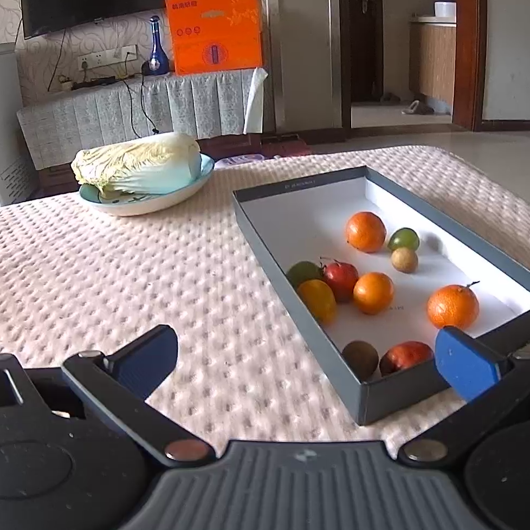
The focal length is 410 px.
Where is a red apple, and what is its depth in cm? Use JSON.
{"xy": [341, 277], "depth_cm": 32.2}
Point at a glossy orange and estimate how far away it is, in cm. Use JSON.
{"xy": [366, 231], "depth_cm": 38.0}
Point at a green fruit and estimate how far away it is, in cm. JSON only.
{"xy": [404, 238], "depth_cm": 37.4}
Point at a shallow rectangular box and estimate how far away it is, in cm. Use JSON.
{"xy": [495, 254], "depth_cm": 31.9}
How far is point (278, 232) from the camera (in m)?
0.439
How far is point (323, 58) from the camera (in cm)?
215.5
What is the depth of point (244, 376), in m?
0.267
